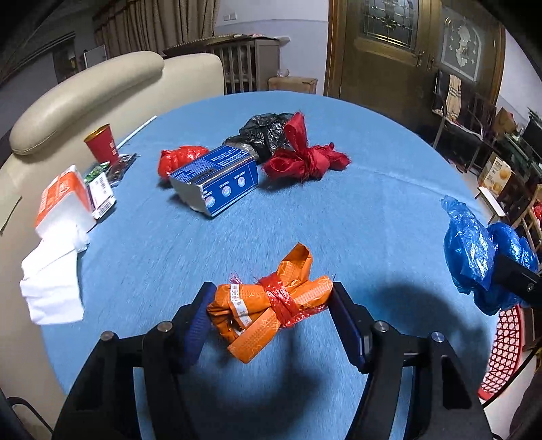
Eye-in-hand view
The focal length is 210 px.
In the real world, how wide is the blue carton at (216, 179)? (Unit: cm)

~10.3 cm

